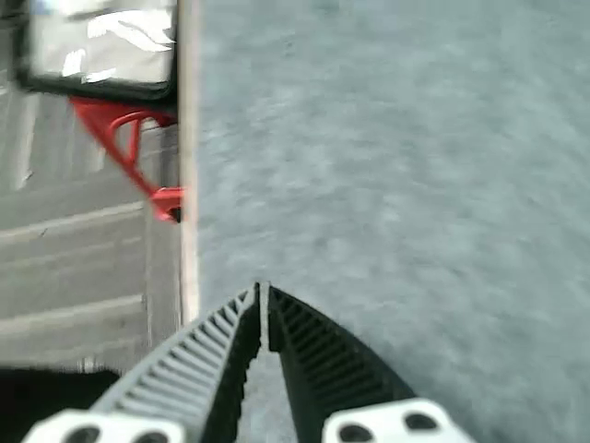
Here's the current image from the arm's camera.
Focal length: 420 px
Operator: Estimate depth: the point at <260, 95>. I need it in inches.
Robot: 8.0 in
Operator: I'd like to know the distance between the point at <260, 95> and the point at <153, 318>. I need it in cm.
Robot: 110.8 cm
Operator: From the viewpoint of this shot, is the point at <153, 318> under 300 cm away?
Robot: Yes
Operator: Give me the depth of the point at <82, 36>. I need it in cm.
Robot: 70.5 cm
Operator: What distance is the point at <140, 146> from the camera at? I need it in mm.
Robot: 1410 mm
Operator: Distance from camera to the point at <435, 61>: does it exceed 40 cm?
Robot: No
